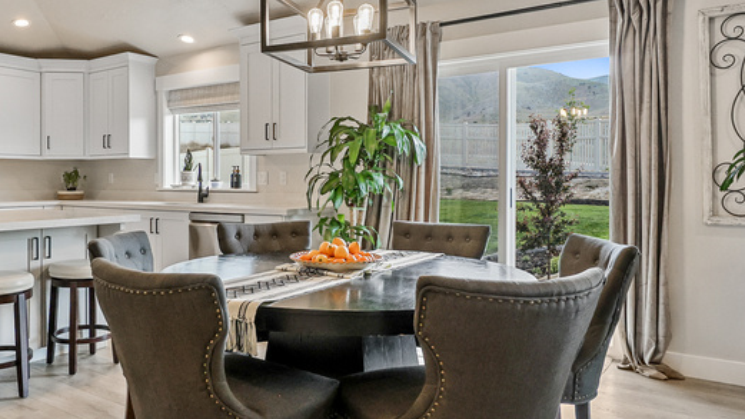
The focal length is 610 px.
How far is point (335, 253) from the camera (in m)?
2.551
